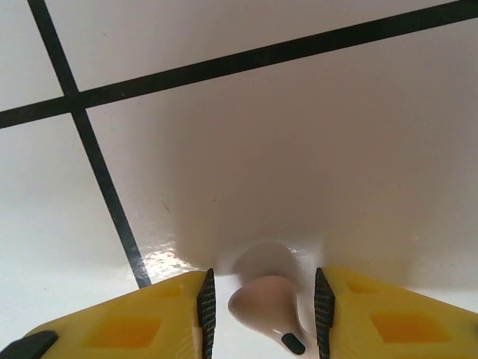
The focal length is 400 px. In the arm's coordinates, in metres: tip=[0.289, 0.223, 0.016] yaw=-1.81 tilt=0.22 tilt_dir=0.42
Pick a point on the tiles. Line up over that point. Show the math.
Tiles: at (336, 151)
Spot straight below the gripper: (264, 289)
Gap right in the picture ~ 0.016 m
Gap up in the picture ~ 0.033 m
Picture right, in the arm's axes = (cos(yaw), sin(yaw)) = (cos(-1.81), sin(-1.81)) = (-0.237, -0.972)
Picture up, in the arm's axes = (-sin(yaw), cos(yaw)) = (0.972, -0.237)
Move = gap right * picture right + gap up * picture up = 0.016 * (-0.237, -0.972) + 0.033 * (0.972, -0.237) = (0.028, -0.023) m
Target = tip + move = (0.289, 0.223) + (0.028, -0.023) = (0.317, 0.200) m
Distance to move = sqrt(0.028**2 + (-0.023)**2) = 0.036 m
Lined up to begin with (within 0.02 m)? 0.036 >= 0.02, so no
